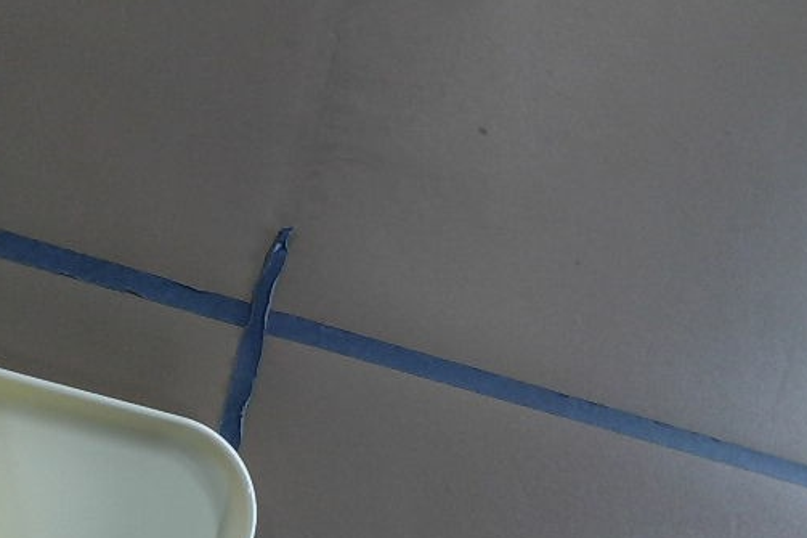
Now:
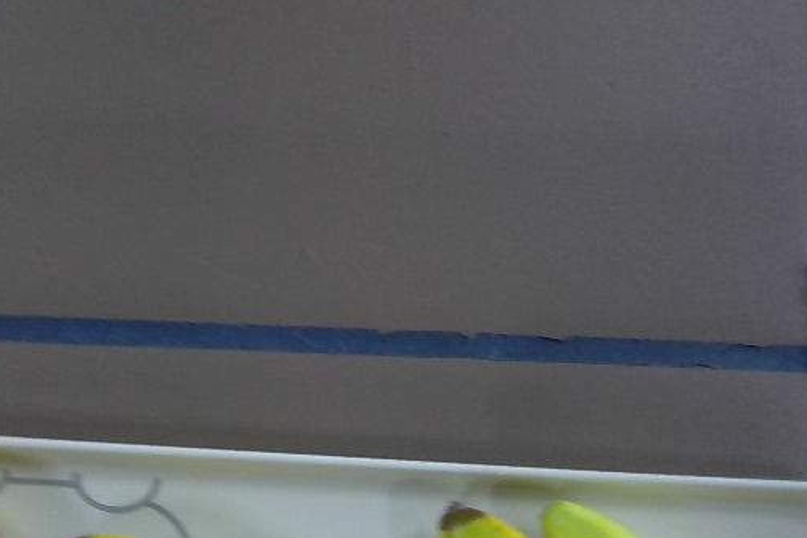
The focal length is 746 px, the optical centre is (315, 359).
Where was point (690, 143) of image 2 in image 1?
[184, 85]
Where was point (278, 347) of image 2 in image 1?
out of view
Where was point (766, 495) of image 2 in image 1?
[152, 428]
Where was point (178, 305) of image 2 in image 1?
out of view
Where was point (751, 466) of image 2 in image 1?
[154, 401]
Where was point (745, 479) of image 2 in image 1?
[131, 406]
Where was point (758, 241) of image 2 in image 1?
[223, 193]
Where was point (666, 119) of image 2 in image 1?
[167, 56]
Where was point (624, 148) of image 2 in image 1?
[117, 69]
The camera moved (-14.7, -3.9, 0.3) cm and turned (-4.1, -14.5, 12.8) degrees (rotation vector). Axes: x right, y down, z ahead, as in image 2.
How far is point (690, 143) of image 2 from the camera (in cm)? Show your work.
Match in image 1: (184, 85)
Lens distortion: small
With the camera's turn undone = (184, 85) rotated by (4.1, 14.5, -12.8) degrees = (308, 45)
Parallax in x = 308 - 690 = -382 px
Pixels from centre = 308 - 315 = -7 px
Depth = (focal length * move right - pixels from centre * move ahead) / parallax = (746 * (-14.7) - (-7) * 0.3) / (-382) = (-10966.2 - (-2.1)) / (-382) = -10964.1 / (-382) = 28.7 cm
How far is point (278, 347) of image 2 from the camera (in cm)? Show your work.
Match in image 1: out of view, so can't triangulate
Depth by eye ≈ 27.9 cm
